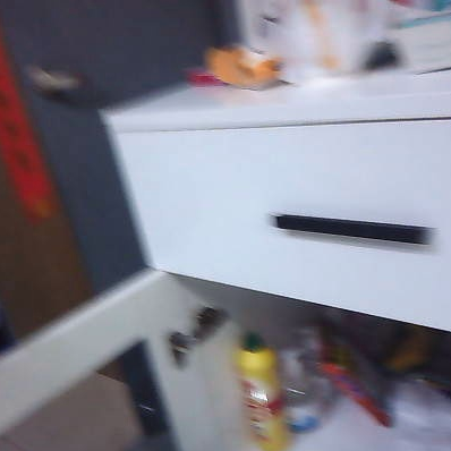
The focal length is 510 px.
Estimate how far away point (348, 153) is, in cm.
44.4
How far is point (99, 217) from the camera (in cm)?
135.9
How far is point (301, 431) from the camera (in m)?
0.93
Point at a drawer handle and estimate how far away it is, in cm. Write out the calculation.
Pixel: (340, 227)
Opposite edges: (274, 220), (428, 236)
Size in the image = √((428 - 274)² + (236 - 220)²) = 155 px
True size ≈ 14.5 cm
Distance = focal length × true size / size in the image = 510 × 14.5 / 155 = 47.7 cm
